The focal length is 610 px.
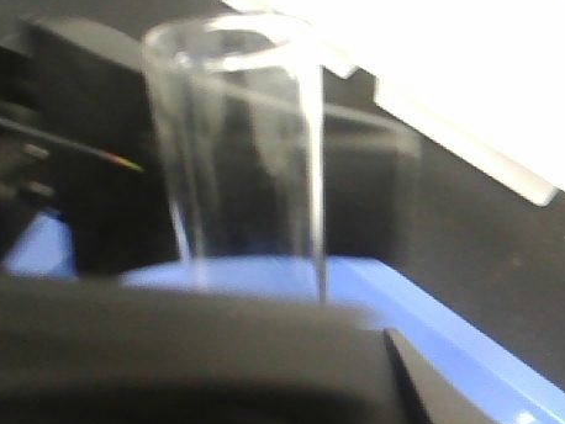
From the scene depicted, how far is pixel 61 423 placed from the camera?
55 mm

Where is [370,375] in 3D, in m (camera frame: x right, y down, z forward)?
(0.010, 0.019, 0.072)

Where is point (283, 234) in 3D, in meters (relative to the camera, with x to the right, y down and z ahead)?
(0.000, 0.004, 0.102)

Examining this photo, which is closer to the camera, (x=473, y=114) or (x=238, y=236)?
(x=238, y=236)

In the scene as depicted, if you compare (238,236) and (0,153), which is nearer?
(238,236)

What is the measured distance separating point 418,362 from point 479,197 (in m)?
0.328

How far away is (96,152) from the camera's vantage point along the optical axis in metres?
0.133

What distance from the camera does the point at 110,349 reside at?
0.059m

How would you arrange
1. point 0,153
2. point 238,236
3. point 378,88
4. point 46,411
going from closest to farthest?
point 46,411 < point 238,236 < point 0,153 < point 378,88

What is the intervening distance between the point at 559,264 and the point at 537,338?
5.4 centimetres

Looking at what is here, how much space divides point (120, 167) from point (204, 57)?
0.162 feet

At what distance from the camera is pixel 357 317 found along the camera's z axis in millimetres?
66

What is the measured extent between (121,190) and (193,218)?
1.63 inches

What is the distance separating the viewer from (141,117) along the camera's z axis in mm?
130

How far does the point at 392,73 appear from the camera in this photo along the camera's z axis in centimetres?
39.1

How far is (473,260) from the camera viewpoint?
1.240 ft

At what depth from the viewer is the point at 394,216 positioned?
13.9 centimetres

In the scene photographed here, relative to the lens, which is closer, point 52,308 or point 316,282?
point 52,308

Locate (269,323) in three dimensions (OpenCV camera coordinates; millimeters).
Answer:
(-1, 11, 61)

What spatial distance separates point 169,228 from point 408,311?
21.6 cm

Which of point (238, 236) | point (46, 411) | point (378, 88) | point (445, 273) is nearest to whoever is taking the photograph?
point (46, 411)

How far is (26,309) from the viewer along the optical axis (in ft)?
0.202

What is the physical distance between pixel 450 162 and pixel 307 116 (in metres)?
0.336
